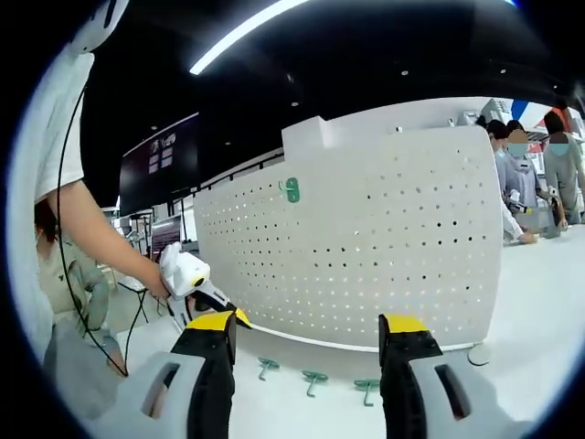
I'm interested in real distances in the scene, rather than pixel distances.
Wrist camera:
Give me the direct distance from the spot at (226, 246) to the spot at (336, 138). 282.9 centimeters.
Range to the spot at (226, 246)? 45.6 centimeters.
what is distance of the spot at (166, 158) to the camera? 64.3 centimeters.
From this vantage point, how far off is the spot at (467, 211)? 20.4 centimeters.
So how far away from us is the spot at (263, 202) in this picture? 37.8 centimeters.
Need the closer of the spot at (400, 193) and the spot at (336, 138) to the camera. The spot at (400, 193).
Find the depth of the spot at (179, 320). 23.6 centimeters.
